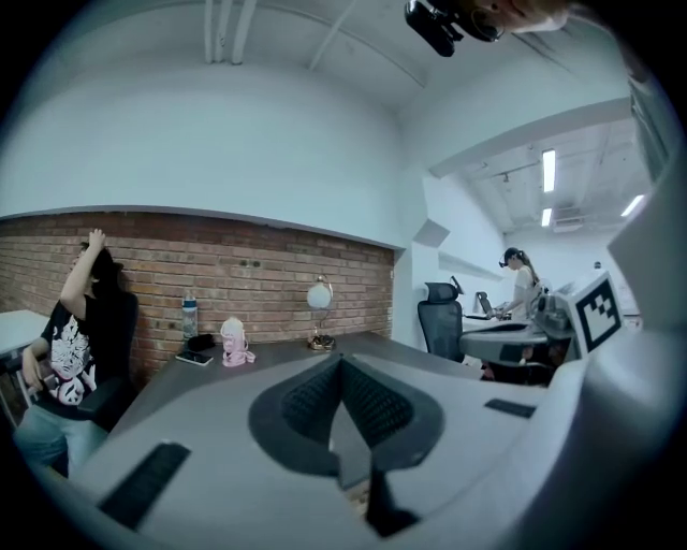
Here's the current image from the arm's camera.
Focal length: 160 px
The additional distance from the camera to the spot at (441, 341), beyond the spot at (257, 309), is 19 centimetres.
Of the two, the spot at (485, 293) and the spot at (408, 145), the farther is the spot at (485, 293).
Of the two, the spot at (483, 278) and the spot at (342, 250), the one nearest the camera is the spot at (342, 250).
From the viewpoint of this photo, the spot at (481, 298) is 239 centimetres away.
